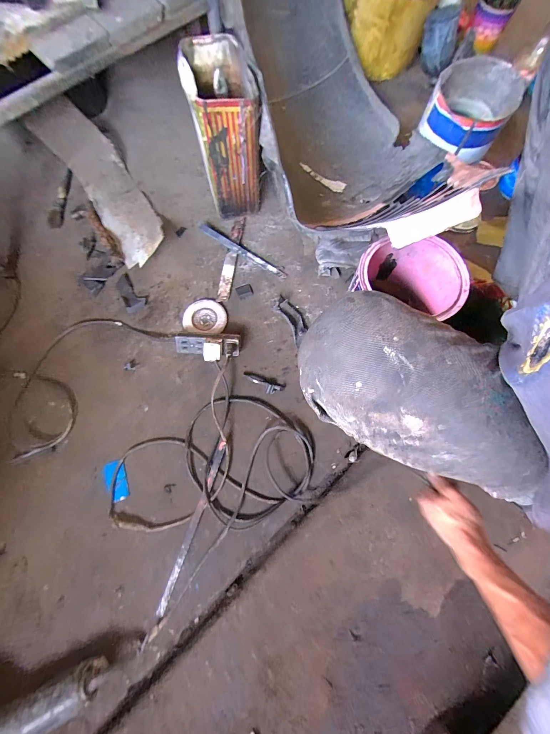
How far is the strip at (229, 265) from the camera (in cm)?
65.6
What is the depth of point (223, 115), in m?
0.544
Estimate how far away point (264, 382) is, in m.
0.577
